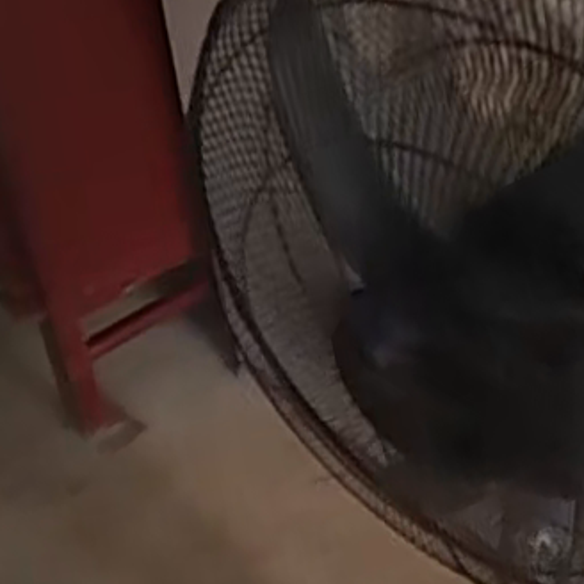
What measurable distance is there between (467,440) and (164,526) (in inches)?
41.83

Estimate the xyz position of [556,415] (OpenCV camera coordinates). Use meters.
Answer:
(0.167, 0.078, 0.744)

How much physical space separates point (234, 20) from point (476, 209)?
0.184m

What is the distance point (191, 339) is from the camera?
6.864 feet

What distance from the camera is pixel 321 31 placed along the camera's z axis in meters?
0.662

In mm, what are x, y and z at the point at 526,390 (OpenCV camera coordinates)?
(144, 61, 728)

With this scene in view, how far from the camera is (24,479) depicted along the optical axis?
1982 mm

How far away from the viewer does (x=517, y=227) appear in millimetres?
769

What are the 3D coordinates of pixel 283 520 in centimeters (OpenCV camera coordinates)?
(-1.2, 34.9, 179.5)

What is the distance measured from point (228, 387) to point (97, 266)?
47.6 centimetres

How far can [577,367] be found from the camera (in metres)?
0.715

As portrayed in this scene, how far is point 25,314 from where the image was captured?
183.1cm

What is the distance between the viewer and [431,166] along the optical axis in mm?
624

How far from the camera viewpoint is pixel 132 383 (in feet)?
6.604

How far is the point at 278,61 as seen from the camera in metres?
0.705

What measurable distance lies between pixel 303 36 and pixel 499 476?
298 mm

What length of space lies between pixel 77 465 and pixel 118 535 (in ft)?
1.182
